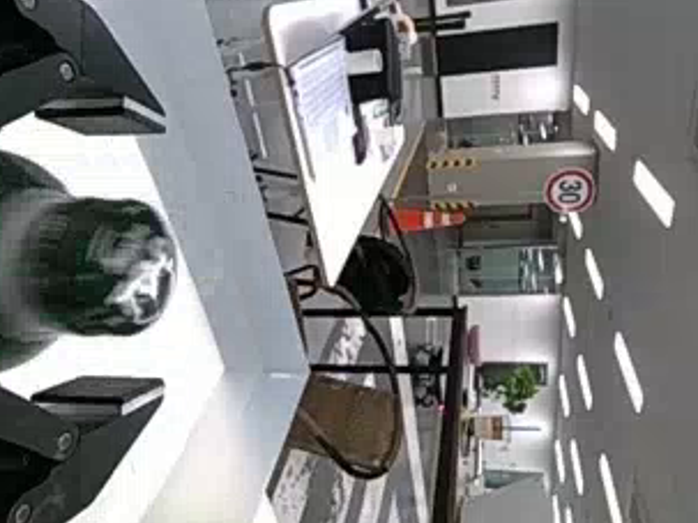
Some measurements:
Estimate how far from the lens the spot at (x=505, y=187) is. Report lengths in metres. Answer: roughly 8.288 m
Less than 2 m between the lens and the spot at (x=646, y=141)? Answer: no
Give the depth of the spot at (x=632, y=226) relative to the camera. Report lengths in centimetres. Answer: roughly 566.0 cm
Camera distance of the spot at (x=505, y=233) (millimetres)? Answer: roughly 9860 mm
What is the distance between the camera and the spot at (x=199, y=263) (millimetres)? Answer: roughly 436 mm
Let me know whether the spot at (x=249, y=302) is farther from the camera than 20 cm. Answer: yes
